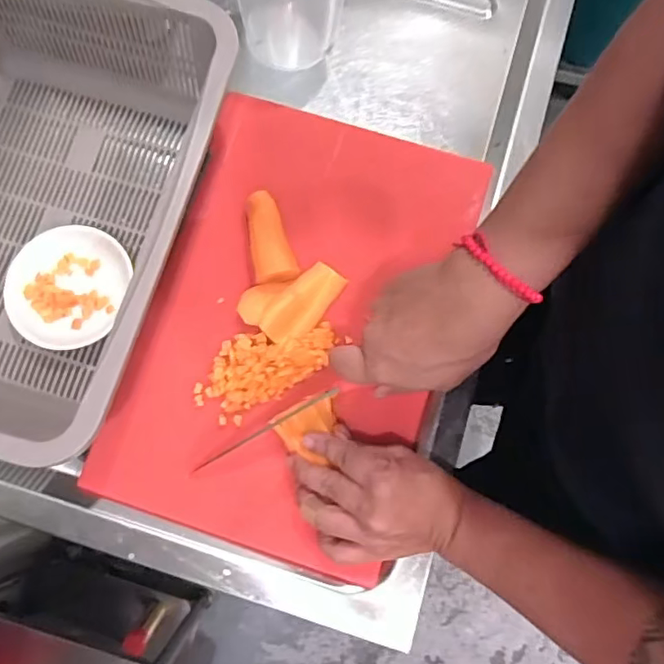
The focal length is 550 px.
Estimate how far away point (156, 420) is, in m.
0.466
